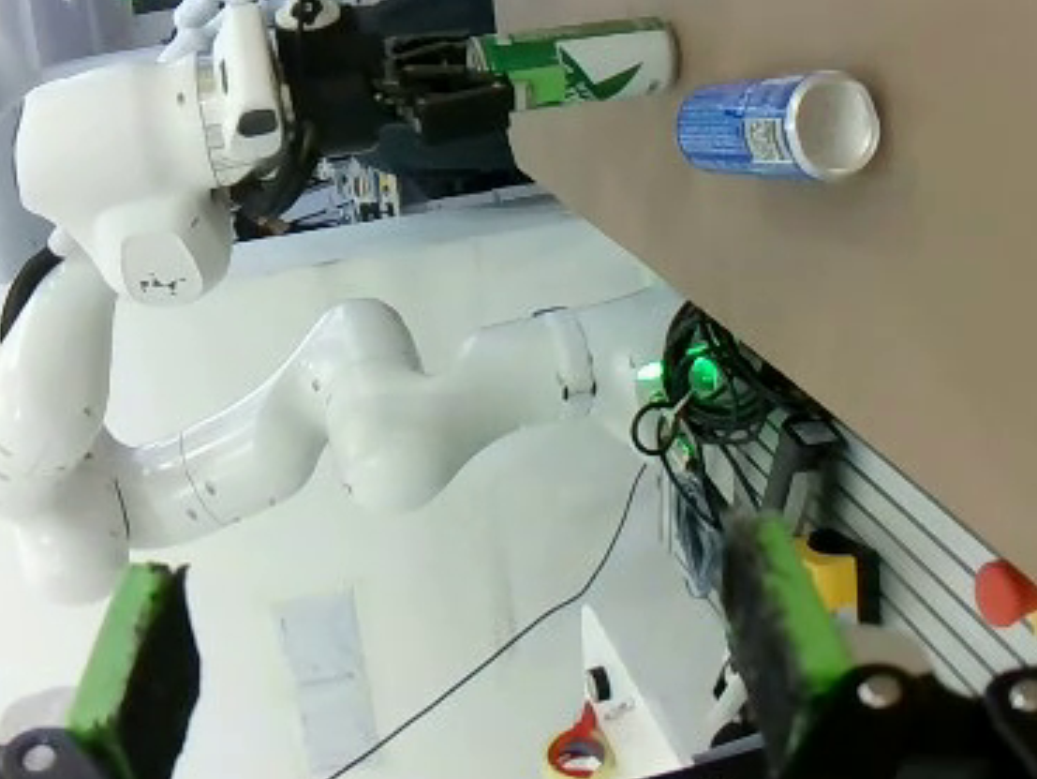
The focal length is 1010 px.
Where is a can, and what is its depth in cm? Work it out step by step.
Position in the image: (810, 125)
Opposite edges: (778, 80), (778, 175)
Size in the image = 175 − 80 = 95 px
Physical size ≈ 4.6 cm
Depth = focal length × physical size / size in the image = 1010 × 4.6 / 95 = 48.9 cm
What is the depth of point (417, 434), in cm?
91.5
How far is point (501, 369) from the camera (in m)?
0.97
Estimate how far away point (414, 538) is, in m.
2.18
